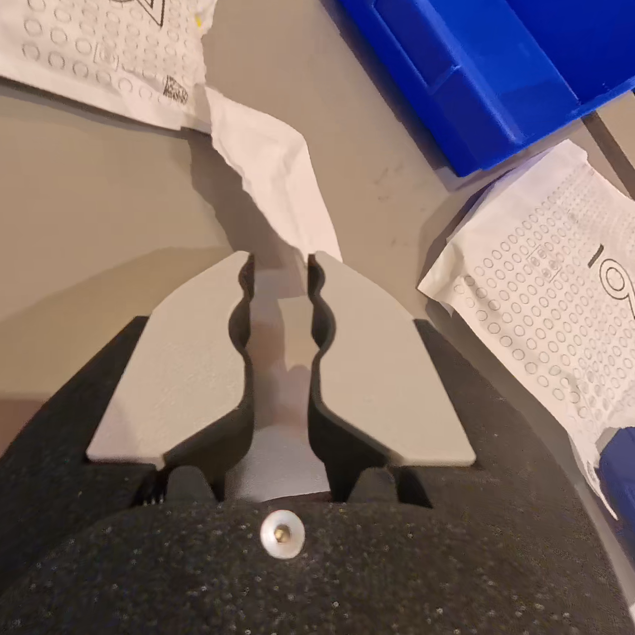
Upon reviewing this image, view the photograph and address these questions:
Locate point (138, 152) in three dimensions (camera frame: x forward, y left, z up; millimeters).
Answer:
(159, 86, 79)

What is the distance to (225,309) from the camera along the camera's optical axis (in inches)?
3.72

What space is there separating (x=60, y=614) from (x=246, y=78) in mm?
239

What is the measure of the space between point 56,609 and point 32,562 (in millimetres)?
10

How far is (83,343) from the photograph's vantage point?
5.17 inches

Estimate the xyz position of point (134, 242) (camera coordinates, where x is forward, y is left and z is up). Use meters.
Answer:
(0.149, 0.080, 0.033)

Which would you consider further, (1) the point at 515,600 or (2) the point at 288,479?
(2) the point at 288,479

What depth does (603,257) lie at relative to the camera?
250 mm

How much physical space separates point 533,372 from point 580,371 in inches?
1.11

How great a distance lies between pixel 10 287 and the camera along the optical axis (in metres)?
0.12

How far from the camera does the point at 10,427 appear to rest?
0.381 ft

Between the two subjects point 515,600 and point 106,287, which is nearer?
point 515,600

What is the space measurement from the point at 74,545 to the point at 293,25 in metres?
0.30

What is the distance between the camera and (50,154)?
140 millimetres

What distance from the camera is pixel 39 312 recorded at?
0.415ft

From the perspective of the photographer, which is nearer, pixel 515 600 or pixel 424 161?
pixel 515 600

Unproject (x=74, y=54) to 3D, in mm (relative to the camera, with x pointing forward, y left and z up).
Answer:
(134, 103, 111)

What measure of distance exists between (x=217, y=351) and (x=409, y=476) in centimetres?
4.6

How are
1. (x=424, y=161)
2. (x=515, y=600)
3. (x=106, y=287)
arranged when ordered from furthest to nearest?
(x=424, y=161) > (x=106, y=287) > (x=515, y=600)

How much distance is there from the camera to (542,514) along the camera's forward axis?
63 millimetres

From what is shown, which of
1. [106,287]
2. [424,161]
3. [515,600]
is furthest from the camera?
[424,161]

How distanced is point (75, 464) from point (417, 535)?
0.05m

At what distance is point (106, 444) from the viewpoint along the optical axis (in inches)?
2.50
